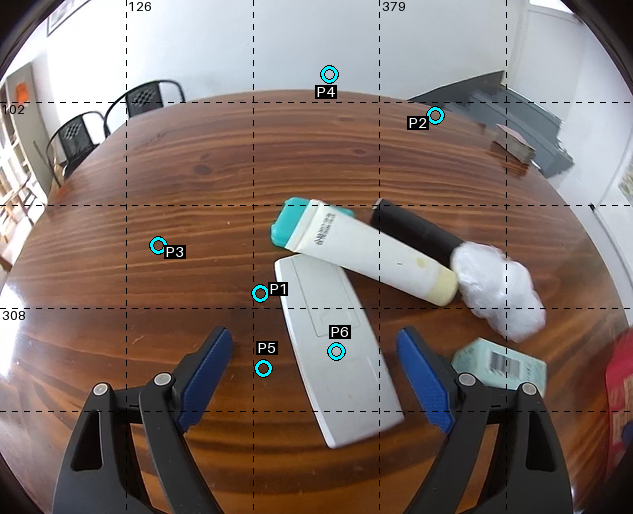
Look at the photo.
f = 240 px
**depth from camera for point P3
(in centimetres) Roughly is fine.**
16 cm

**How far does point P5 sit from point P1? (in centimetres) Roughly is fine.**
5 cm

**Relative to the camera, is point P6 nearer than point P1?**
yes

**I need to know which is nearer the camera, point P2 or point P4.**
point P2

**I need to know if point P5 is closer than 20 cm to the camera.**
yes

